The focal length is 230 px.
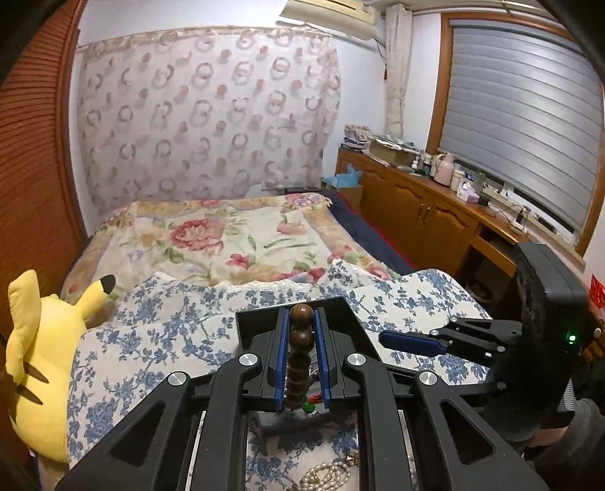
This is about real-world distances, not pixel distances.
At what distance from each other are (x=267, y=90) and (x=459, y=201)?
166.2 cm

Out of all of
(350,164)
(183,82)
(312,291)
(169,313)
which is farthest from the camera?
(350,164)

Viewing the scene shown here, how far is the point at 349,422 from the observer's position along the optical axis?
197 mm

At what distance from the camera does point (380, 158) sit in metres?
1.686

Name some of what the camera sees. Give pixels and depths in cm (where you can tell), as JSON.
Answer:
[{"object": "cluttered wooden cabinet", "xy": [427, 204], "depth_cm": 135.0}, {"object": "yellow plush toy", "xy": [42, 363]}, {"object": "dark wooden bead bracelet", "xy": [301, 351]}]

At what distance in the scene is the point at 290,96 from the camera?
1.639m

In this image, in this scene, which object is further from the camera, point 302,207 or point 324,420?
point 302,207

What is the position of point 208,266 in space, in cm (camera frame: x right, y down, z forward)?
(-34.1, 3.3, 79.6)

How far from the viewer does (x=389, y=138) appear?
164.7 centimetres

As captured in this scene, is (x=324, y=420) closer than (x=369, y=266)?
Yes

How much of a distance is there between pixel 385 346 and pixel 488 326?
0.329 ft

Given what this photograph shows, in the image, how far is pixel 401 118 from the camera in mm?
1714

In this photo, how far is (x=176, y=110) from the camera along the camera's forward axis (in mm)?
1349

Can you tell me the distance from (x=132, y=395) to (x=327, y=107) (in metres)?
2.258

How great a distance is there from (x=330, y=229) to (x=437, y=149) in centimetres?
135.7

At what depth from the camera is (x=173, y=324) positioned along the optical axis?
0.882 feet

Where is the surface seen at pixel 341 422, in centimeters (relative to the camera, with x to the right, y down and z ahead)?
(4.1, 17.4, 19.8)

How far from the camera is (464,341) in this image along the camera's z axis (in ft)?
0.474
